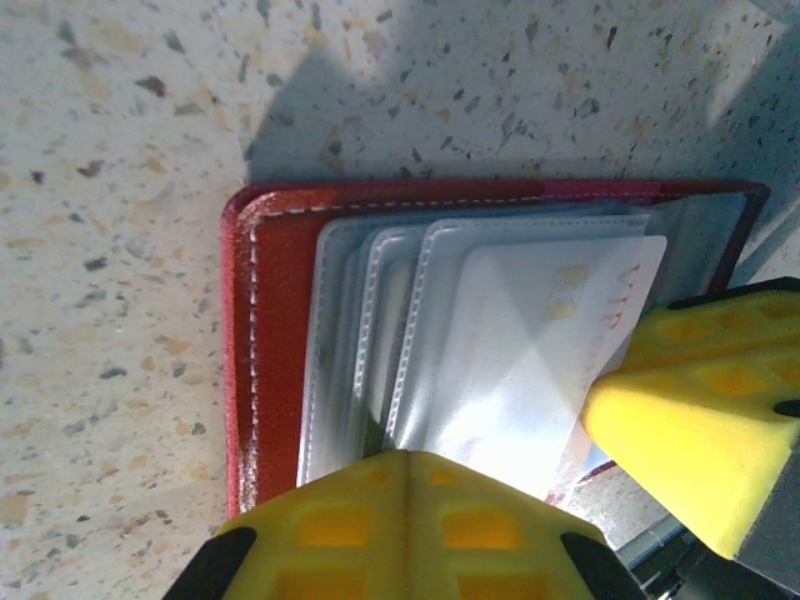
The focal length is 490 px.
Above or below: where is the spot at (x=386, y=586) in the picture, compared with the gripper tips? below
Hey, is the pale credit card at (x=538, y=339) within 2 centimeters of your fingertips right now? no
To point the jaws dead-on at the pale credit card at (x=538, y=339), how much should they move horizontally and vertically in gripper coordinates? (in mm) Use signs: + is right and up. (26, 21)
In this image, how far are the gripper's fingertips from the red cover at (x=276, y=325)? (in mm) 42
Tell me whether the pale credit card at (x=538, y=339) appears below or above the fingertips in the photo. above
